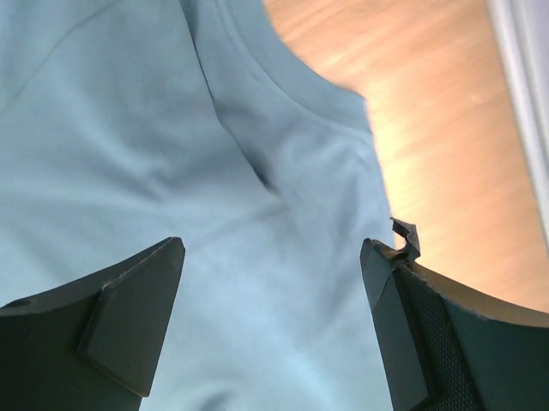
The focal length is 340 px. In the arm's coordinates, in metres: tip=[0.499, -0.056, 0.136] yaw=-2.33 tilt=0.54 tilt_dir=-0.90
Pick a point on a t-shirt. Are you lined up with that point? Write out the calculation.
T-shirt: pixel (160, 119)
Going straight down, the gripper lands at: (259, 180)
Offset right in the picture ≈ -0.067 m
Offset up in the picture ≈ 0.045 m
Picture right, in the arm's axes = (cos(yaw), sin(yaw)) = (cos(-2.33), sin(-2.33)) = (-0.688, -0.725)
Picture up, in the arm's axes = (-sin(yaw), cos(yaw)) = (0.725, -0.688)
Move = offset right × picture right + offset up × picture up = -0.067 × (-0.688, -0.725) + 0.045 × (0.725, -0.688) = (0.079, 0.018) m
Target = tip + move = (0.499, -0.056) + (0.079, 0.018) = (0.578, -0.038) m
Distance to move = √(0.079² + 0.018²) = 0.081 m
Lined up (within 0.02 m)? 0.081 ≥ 0.02, so no
